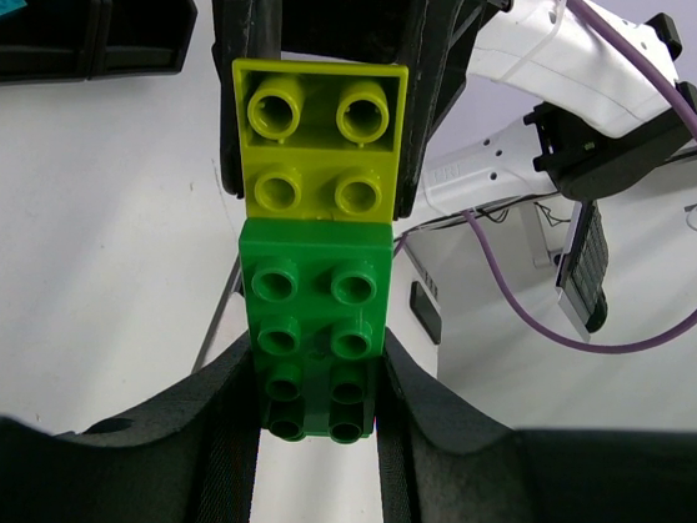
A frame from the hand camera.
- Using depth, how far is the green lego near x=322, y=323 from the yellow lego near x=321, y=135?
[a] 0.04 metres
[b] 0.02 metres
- a
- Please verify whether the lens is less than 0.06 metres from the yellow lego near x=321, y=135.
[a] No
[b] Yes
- a
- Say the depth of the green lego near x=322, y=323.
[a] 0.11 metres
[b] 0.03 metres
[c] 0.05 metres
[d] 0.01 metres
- a
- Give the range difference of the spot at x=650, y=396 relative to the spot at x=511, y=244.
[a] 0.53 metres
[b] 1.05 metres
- a
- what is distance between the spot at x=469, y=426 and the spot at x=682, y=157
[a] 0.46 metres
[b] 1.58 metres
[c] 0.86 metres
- c
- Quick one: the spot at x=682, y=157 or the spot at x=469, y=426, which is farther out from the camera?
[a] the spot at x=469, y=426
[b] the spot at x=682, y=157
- b
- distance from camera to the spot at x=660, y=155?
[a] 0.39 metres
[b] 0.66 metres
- a
